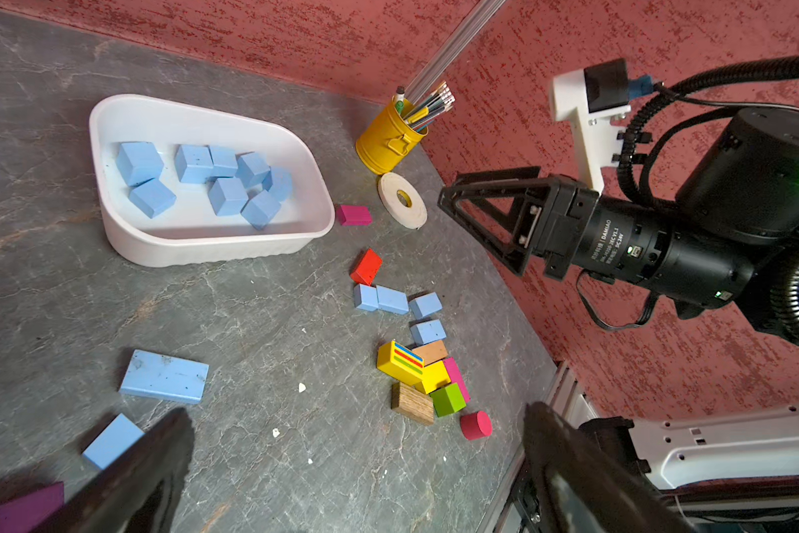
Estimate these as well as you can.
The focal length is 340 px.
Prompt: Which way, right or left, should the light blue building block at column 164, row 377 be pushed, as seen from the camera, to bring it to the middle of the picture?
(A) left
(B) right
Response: B

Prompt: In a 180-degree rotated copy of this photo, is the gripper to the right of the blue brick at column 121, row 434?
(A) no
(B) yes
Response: A

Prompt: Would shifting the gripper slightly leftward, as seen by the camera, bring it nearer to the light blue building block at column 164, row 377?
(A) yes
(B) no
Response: A

